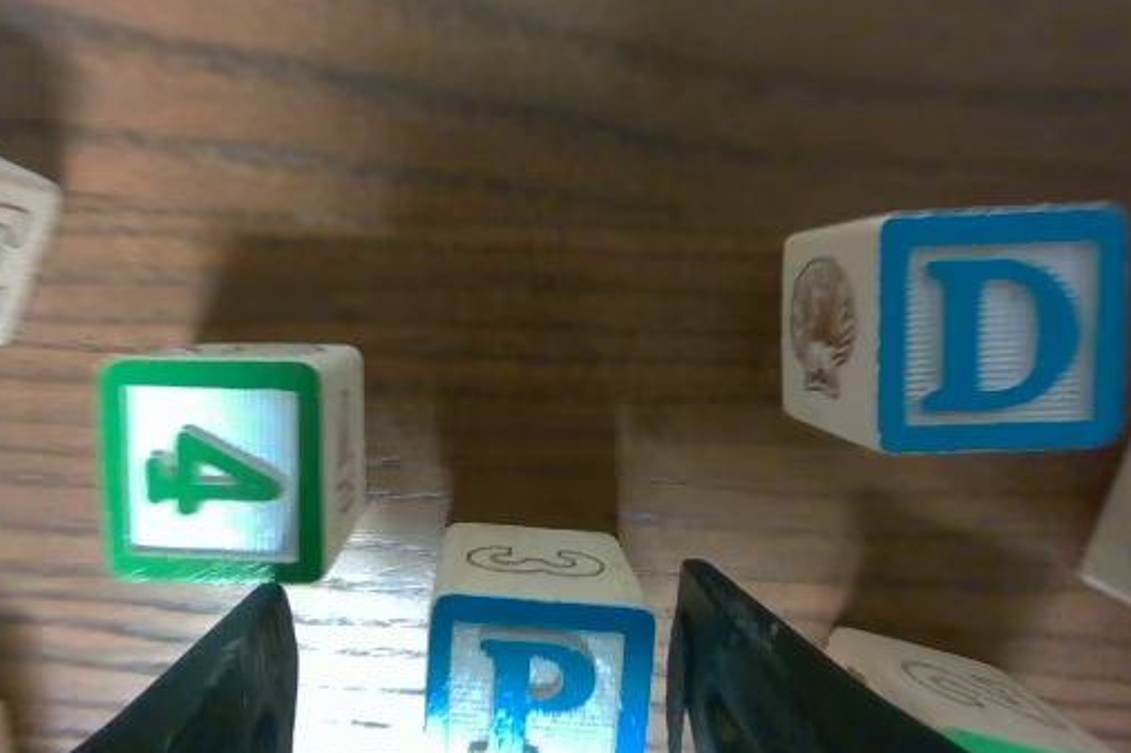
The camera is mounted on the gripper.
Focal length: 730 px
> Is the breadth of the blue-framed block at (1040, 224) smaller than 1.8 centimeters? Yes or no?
No
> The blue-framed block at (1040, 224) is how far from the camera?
Looks like 8.7 centimeters.
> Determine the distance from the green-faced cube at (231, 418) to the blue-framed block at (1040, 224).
About 10.4 centimeters apart.
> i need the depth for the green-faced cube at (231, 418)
Roughly 9.5 centimeters.
